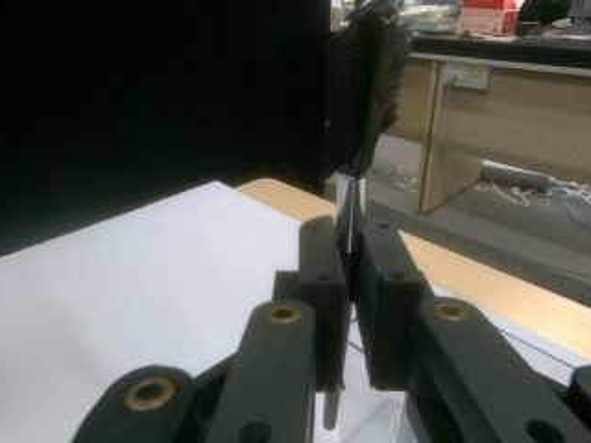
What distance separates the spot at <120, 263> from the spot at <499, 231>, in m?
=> 1.72 metres.
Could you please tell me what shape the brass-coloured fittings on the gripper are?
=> Round, like small rings
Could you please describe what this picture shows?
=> A dark robotic gripper holds a black brush upright above a white-topped table, with a desk and some loose cables in the background.
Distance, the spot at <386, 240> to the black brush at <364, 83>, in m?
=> 0.04 metres.
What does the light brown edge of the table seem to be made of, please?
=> Wood or a wood-like material
